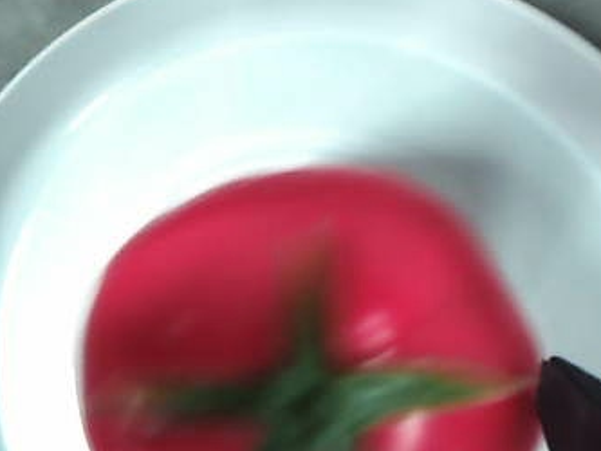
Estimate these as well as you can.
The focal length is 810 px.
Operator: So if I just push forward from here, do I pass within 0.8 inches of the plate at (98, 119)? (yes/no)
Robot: No
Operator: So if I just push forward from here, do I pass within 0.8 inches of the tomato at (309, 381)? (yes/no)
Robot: Yes
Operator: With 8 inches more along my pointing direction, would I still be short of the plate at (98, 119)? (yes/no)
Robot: No
